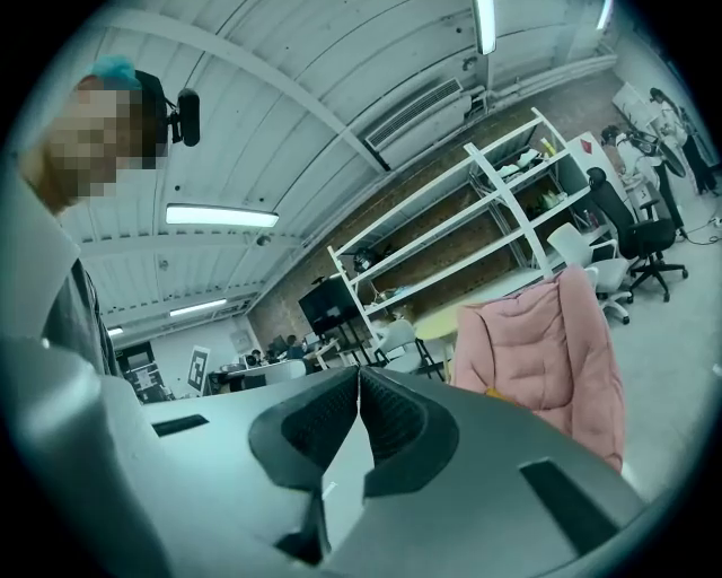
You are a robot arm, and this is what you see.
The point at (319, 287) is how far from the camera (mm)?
Maybe 2721 mm.

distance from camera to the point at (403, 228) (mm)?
Approximately 2364 mm.

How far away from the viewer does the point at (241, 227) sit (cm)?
About 221.1 cm.

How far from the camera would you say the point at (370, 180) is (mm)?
Looks like 2516 mm.

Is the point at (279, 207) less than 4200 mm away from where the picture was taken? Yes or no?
Yes

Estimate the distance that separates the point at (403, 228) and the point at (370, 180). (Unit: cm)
Estimated: 101.1 cm.

